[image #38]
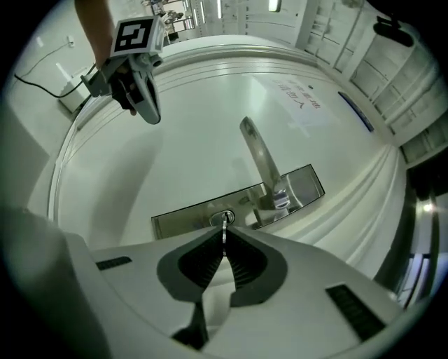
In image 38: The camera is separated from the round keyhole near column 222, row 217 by 166 mm.
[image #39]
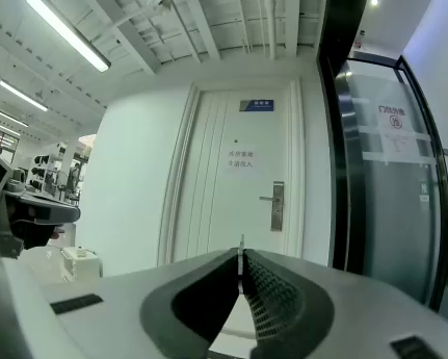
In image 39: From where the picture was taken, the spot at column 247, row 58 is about 1568 mm away.
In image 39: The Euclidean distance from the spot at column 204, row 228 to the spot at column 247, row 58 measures 1880 mm.
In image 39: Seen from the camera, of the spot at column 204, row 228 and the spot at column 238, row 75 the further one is the spot at column 238, row 75.
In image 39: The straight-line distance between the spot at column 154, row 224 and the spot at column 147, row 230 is 78 mm.
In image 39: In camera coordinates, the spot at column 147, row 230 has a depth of 1176 mm.
